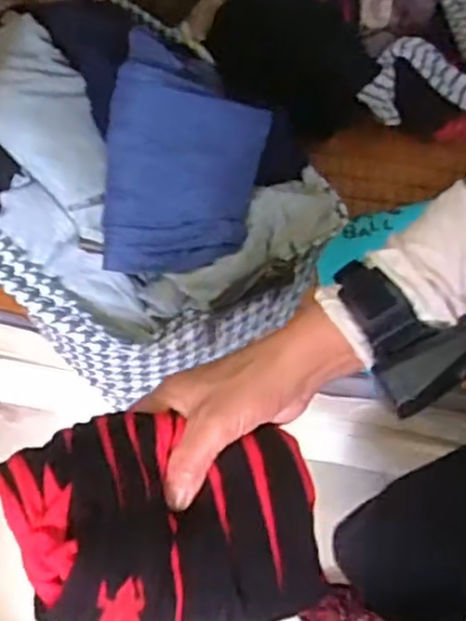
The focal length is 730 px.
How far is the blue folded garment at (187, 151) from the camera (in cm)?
70.2
